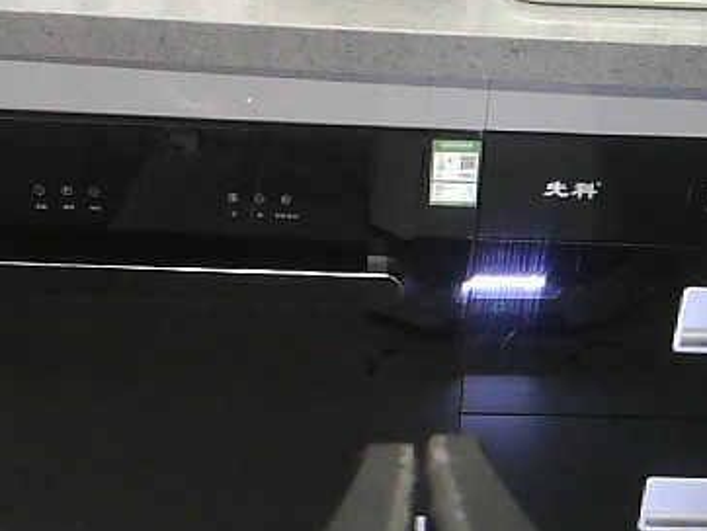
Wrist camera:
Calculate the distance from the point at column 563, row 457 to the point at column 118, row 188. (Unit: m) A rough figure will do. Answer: 0.54
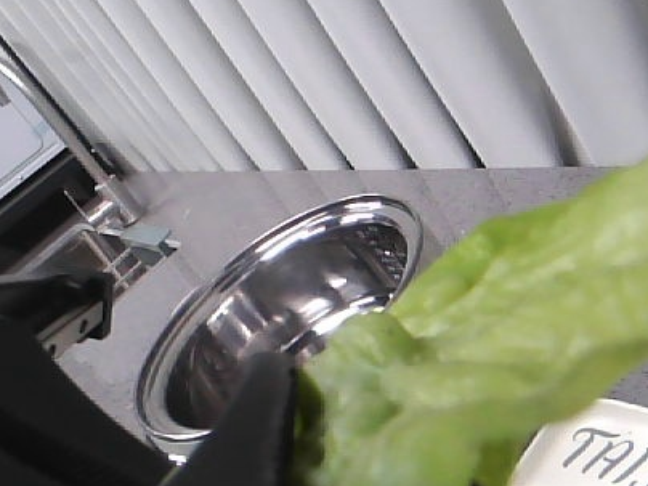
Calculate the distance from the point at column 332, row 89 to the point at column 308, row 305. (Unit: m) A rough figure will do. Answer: 0.41
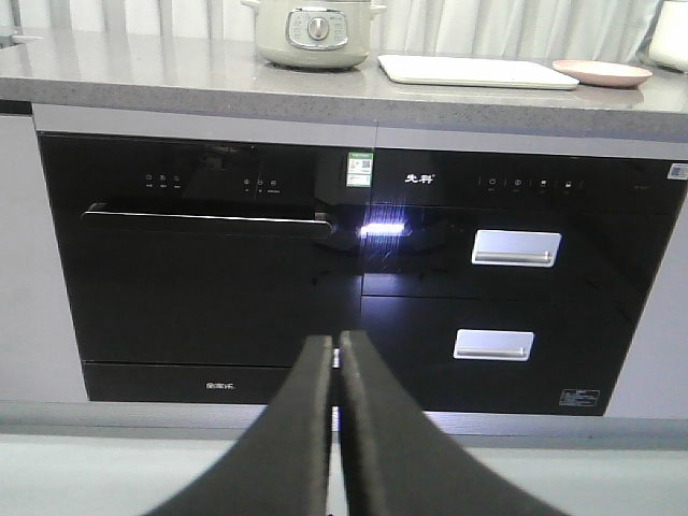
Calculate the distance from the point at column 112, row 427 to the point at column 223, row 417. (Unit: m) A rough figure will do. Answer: 0.26
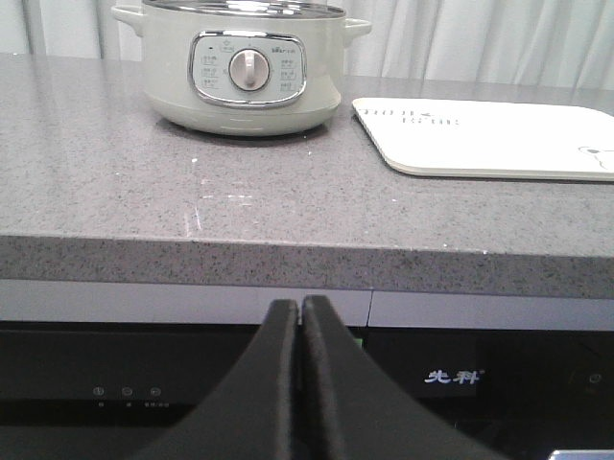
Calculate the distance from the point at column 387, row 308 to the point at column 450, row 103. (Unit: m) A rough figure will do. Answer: 0.42
